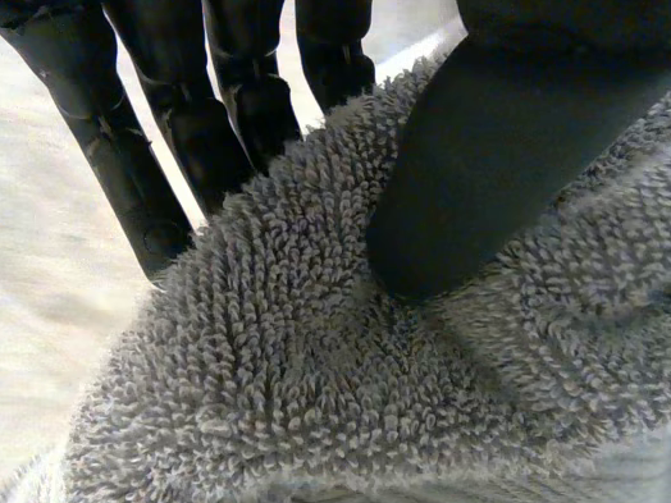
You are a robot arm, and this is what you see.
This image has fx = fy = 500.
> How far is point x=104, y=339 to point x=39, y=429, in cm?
11.4 cm
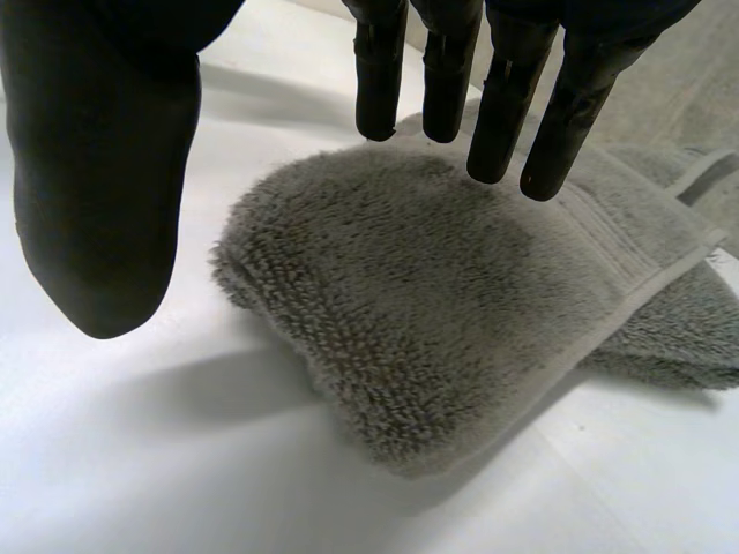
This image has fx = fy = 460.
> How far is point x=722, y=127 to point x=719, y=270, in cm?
18.4 cm
